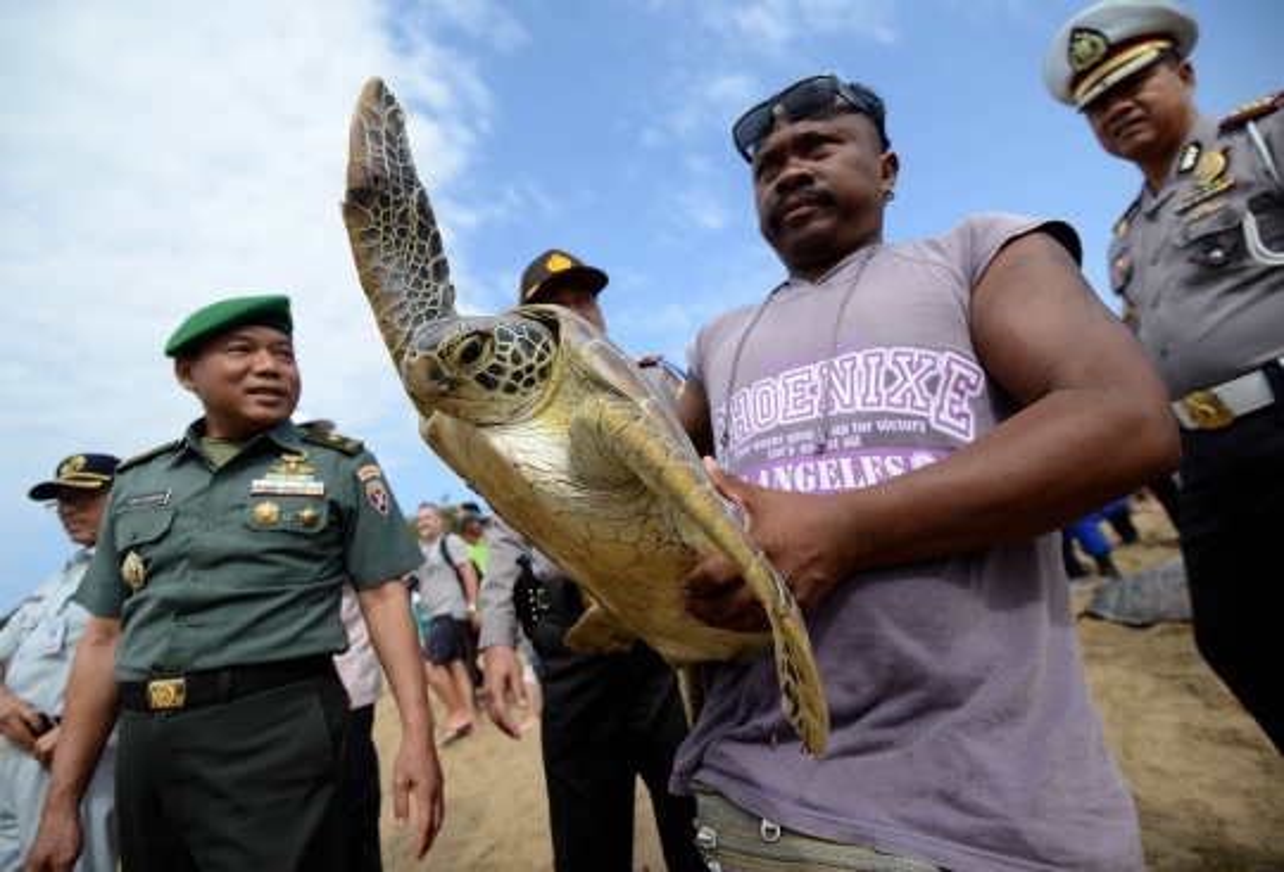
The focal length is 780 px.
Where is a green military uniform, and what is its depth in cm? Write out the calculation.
Pixel: (243, 552)
Edges: (84, 604), (393, 500)
Size in pixels = √((393 - 84)² + (604 - 500)²) = 326 px
Real size ≈ 48.9 cm
Depth = focal length · real size / size in pixels = 780 · 48.9 / 326 = 117.0 cm
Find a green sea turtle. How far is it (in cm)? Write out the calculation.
Pixel: (562, 440)
Edges: (353, 117), (819, 754)
Size in pixels = √((819 - 353)² + (754 - 117)²) = 789 px
Real size ≈ 75.9 cm
Depth = focal length · real size / size in pixels = 780 · 75.9 / 789 = 75.0 cm
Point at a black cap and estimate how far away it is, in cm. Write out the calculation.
Pixel: (79, 474)
Edges: (27, 495), (120, 462)
Size in pixels = √((120 - 27)² + (495 - 462)²) = 99 px
Real size ≈ 23.0 cm
Depth = focal length · real size / size in pixels = 780 · 23.0 / 99 = 181.2 cm
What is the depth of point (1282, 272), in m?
0.97
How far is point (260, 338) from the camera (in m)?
1.25
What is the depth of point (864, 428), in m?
0.69
